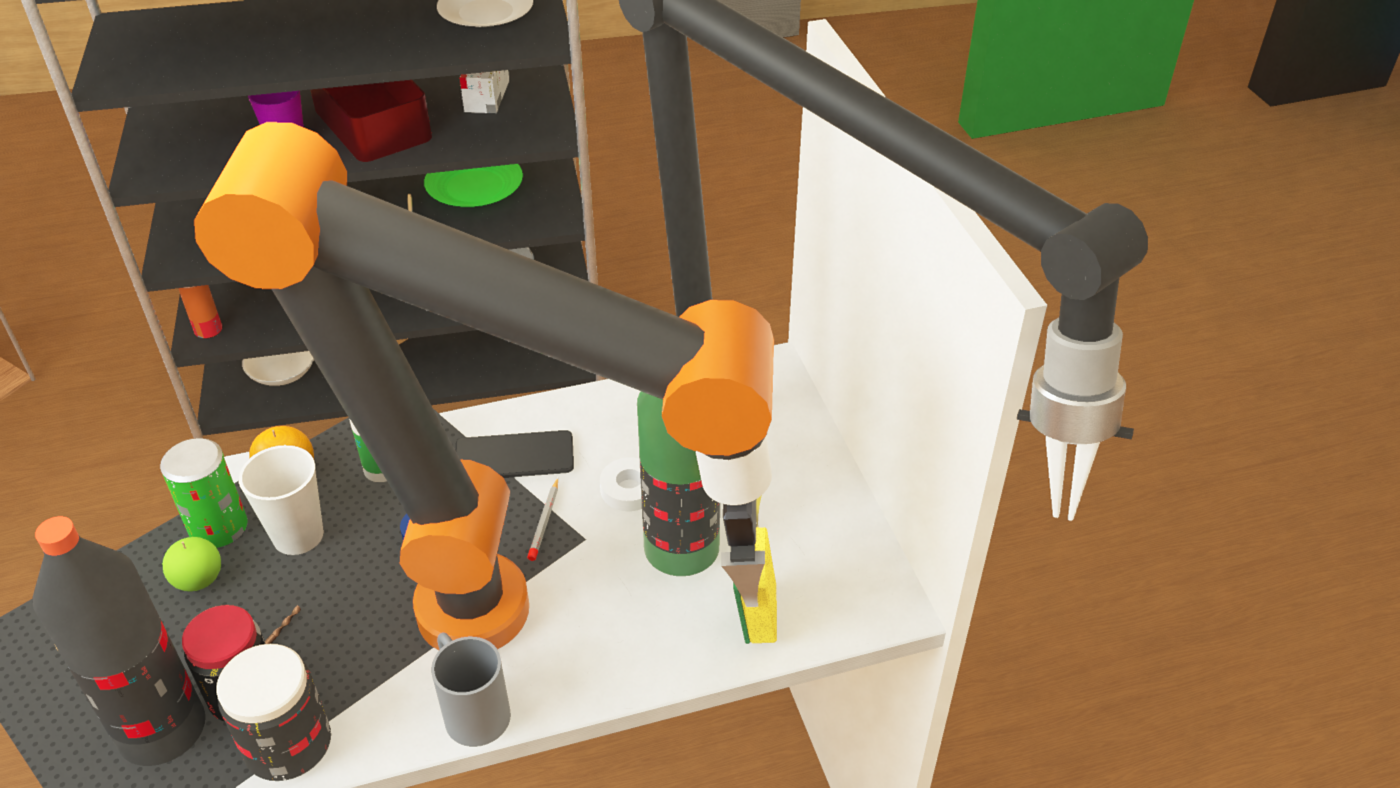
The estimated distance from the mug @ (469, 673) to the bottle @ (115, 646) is 0.3 meters.
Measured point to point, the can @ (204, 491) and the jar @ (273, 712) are 0.3 meters apart.
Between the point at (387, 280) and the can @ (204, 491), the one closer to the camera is the point at (387, 280).
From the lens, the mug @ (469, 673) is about 1.3 meters away.
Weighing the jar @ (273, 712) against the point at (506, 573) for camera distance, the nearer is the jar @ (273, 712).
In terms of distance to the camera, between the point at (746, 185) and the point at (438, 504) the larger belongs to the point at (746, 185).
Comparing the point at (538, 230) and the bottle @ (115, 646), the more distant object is the point at (538, 230).
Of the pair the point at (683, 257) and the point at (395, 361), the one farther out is the point at (683, 257).
